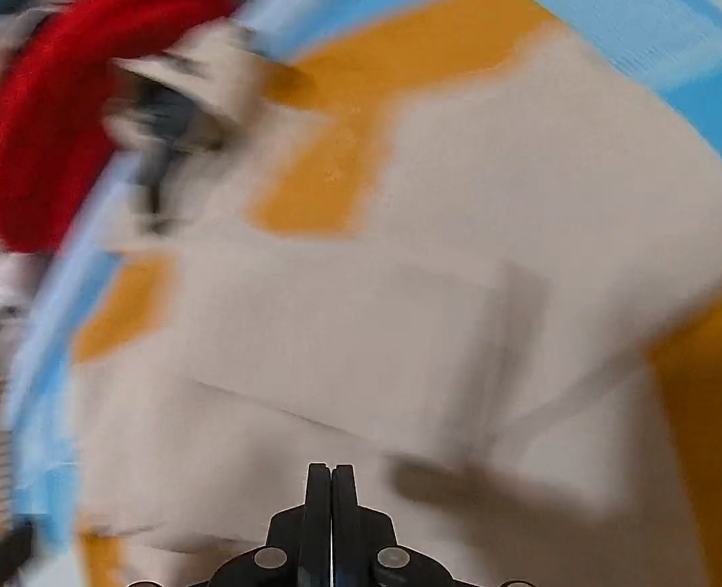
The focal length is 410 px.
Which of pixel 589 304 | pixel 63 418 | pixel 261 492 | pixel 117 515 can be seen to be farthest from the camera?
pixel 63 418

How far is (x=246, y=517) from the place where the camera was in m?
0.198

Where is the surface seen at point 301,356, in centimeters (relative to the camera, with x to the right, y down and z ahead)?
(-3.1, 3.3, 21.5)

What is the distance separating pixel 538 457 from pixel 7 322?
1002 millimetres

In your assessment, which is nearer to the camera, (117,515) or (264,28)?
(117,515)

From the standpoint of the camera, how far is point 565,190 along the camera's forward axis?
0.525 ft

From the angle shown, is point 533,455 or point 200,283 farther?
point 200,283

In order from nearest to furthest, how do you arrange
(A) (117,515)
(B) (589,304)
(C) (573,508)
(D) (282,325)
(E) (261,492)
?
(C) (573,508) < (B) (589,304) < (E) (261,492) < (D) (282,325) < (A) (117,515)

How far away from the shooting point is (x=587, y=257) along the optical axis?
14.6 centimetres

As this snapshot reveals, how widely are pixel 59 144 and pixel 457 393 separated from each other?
2.146 ft

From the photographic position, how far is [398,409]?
173 millimetres

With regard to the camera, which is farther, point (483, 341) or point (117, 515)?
point (117, 515)

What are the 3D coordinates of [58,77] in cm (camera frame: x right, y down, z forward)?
(-39.1, -32.2, 39.3)

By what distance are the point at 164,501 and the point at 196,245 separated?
0.198 m

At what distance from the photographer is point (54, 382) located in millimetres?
540

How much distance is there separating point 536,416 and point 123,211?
1.266 feet

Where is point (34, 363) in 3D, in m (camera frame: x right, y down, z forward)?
(-0.632, 0.107, 0.611)

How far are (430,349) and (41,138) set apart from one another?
2.071 ft

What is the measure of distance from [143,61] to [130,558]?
469 millimetres

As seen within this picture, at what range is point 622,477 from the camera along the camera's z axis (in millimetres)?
112

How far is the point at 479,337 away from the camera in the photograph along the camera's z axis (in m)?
0.163

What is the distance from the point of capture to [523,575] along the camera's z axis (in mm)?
116

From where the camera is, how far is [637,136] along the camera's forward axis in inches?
5.54
